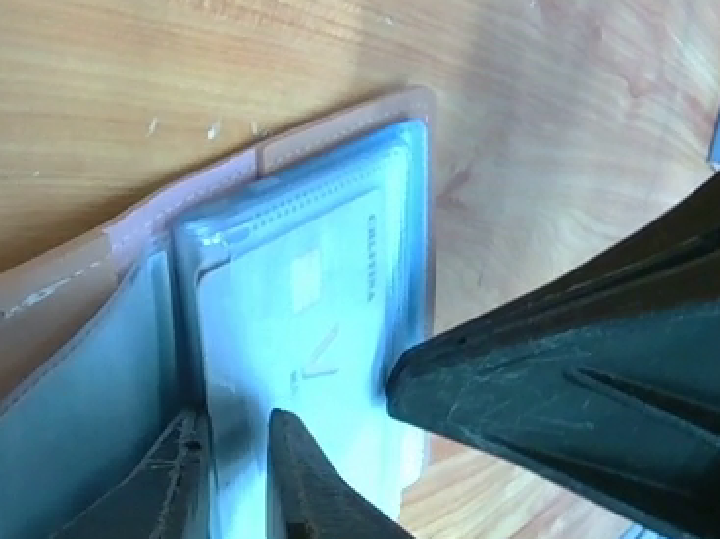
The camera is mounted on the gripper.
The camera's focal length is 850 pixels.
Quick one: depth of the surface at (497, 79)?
From the lens, the surface at (497, 79) is about 24.4 centimeters away.

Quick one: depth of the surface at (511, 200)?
From the lens, the surface at (511, 200) is about 27.0 centimeters away.

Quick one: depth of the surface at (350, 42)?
From the lens, the surface at (350, 42) is about 17.7 centimeters away.

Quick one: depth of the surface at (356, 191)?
From the lens, the surface at (356, 191) is about 16.4 centimeters away.

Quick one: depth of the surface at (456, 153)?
From the lens, the surface at (456, 153) is about 23.0 centimeters away.

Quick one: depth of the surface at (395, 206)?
From the lens, the surface at (395, 206) is about 17.8 centimeters away.

